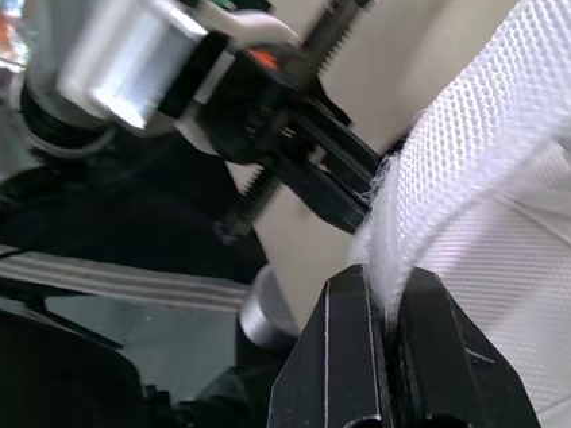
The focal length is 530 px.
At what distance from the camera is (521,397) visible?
0.060 meters

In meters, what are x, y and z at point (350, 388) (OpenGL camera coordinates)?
(0.008, -0.021, -0.062)

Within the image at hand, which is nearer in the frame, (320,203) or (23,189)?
(320,203)

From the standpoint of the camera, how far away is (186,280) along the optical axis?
2.868 ft

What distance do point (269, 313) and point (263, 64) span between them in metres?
0.292

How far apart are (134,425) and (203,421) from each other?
0.061 meters

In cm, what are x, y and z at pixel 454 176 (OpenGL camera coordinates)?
(2.2, 0.5, -6.8)

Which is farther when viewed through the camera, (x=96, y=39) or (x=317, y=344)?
(x=96, y=39)

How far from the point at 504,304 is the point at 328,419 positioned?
0.257 feet

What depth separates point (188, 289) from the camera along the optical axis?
87.5 centimetres

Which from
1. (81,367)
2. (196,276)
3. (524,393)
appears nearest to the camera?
(524,393)

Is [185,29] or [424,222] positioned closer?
[424,222]

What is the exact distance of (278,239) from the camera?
29.4 centimetres

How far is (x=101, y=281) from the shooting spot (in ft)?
2.659

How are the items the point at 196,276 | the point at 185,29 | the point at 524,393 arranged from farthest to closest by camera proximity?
the point at 196,276
the point at 185,29
the point at 524,393

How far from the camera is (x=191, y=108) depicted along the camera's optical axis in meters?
0.203

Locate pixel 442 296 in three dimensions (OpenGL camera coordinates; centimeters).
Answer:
(2.3, -1.2, -7.4)

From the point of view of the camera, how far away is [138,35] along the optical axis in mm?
152

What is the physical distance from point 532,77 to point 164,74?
11.7 cm

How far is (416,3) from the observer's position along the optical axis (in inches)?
10.61

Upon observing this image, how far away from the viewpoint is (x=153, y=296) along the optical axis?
849 mm

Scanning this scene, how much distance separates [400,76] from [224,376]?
0.270 meters

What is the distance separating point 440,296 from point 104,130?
29.6 centimetres
